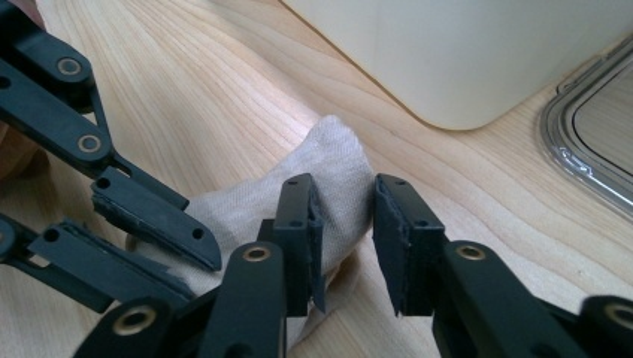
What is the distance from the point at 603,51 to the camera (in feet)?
0.58

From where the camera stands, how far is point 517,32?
4.10 inches

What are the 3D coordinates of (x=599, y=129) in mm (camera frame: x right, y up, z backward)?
(133, 23, -151)

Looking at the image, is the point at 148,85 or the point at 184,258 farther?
the point at 148,85

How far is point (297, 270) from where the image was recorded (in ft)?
0.21

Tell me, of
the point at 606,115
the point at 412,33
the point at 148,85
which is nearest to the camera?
the point at 412,33

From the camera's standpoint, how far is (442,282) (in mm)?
64

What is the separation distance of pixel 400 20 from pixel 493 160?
75mm

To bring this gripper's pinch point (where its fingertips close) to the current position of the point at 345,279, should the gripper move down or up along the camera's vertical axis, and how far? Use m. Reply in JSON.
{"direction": "down", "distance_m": 0.032}

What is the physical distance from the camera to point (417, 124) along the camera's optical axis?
0.16 metres

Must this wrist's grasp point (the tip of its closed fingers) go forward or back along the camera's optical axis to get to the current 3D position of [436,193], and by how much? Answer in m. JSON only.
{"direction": "forward", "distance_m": 0.028}

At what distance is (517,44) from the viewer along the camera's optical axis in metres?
0.11

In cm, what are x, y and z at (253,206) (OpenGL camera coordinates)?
(-1.9, -0.8, -9.9)

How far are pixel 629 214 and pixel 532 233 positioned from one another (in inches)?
1.61

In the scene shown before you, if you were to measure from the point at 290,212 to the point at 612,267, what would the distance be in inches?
5.09

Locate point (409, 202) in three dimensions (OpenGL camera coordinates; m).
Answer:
(0.022, -0.005, -0.074)

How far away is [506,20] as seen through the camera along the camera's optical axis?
10.0cm

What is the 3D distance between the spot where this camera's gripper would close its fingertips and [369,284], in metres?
0.04

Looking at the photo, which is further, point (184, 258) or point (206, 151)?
point (206, 151)

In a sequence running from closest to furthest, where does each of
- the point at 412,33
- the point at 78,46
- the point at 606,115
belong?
the point at 412,33
the point at 606,115
the point at 78,46

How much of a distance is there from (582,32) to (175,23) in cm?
22.6

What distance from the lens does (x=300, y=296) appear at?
6.6 centimetres

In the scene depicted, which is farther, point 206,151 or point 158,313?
point 206,151

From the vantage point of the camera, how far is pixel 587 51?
0.16 meters

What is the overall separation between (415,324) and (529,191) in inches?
3.03

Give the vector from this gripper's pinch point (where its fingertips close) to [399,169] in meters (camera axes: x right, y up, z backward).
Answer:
(0.029, 0.011, -0.035)

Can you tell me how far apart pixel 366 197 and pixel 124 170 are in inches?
2.84
